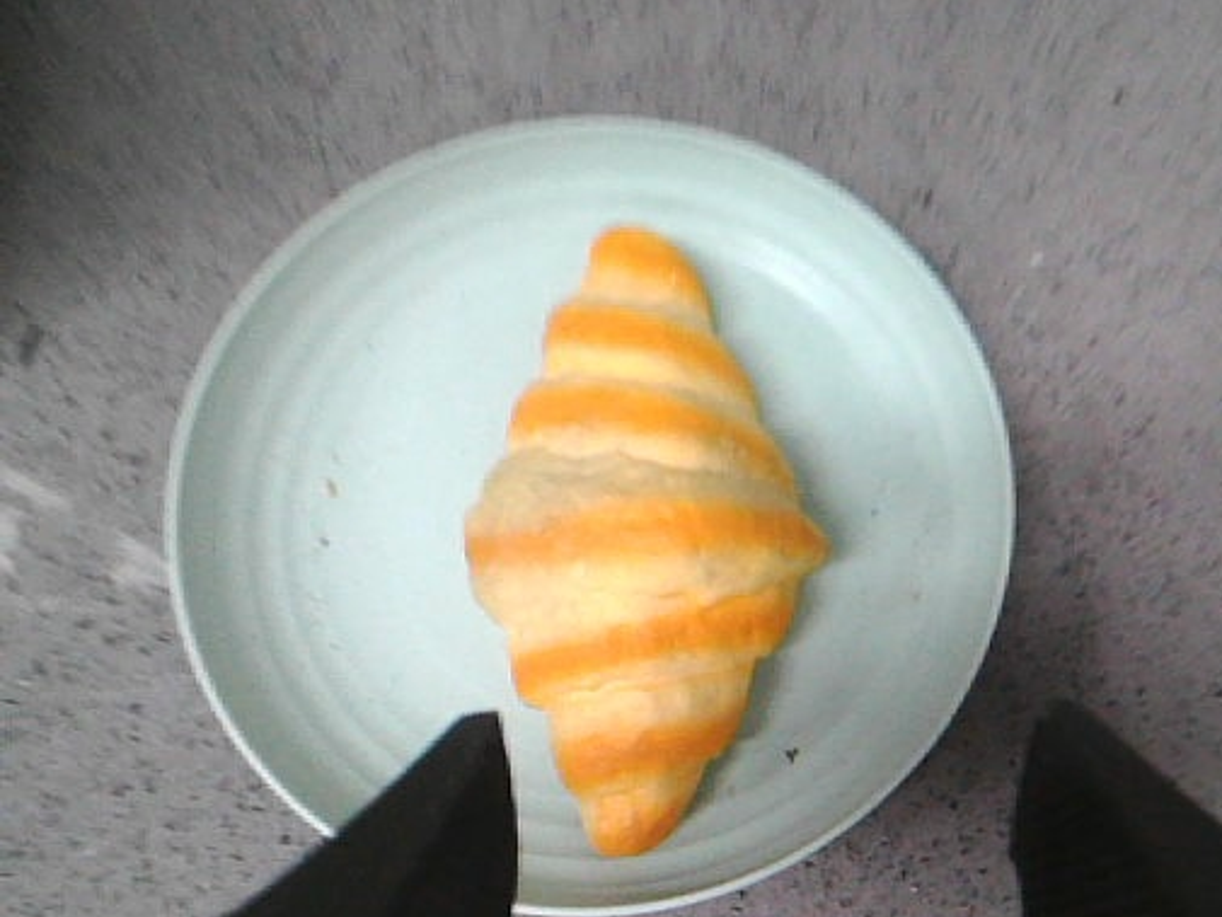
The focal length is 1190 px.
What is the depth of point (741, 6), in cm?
36.3
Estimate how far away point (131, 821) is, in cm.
28.0
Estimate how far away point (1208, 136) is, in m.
0.359
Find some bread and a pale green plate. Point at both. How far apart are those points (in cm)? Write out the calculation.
Bread: pixel (642, 540), depth ≈ 25.7 cm
Pale green plate: pixel (352, 390), depth ≈ 30.7 cm
Gap across the image ≈ 8.7 cm
Depth gap = 30.7 − 25.7 = 5.0 cm
Total distance = √(gap across the image² + depth gap²) = √(8.7² + 5.0²) = 10.0 cm
